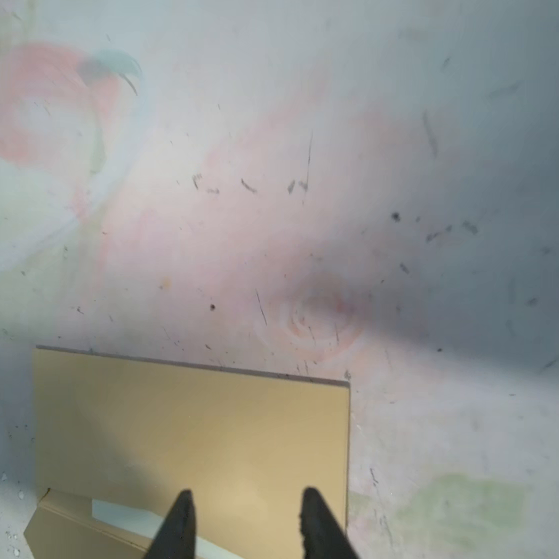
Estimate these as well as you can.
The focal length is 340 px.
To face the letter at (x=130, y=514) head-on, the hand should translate 0.07m to the left and 0.11m down.
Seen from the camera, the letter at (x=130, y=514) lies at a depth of 0.21m.
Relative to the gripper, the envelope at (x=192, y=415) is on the left.
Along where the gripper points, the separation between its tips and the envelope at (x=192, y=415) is 0.08m.
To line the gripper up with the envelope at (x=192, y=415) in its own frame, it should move 0.03m to the left and 0.04m down.
